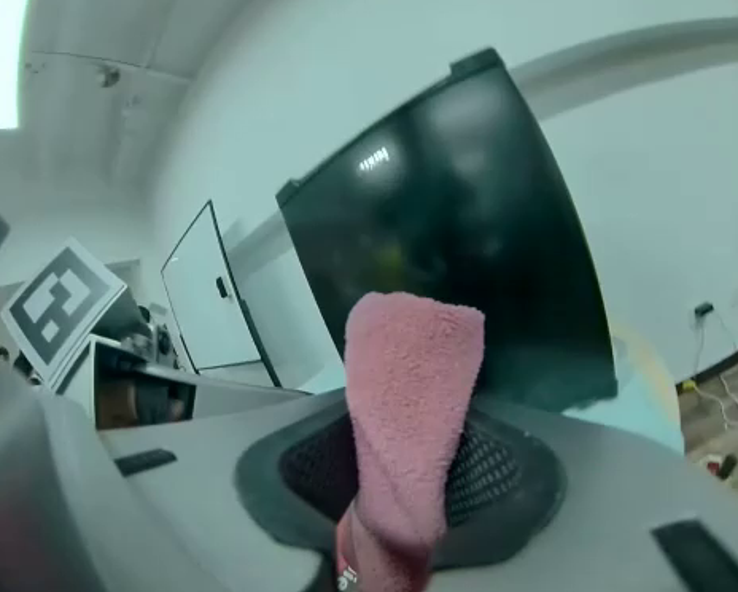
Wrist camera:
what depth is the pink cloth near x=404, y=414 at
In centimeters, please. 6.8 cm
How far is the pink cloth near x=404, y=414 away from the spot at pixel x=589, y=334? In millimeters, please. 269 mm
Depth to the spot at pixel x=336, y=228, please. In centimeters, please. 33.1 cm
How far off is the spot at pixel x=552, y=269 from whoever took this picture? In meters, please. 0.208 m
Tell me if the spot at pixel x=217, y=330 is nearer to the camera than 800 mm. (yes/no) no
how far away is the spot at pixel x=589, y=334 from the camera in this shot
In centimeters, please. 20.3 cm
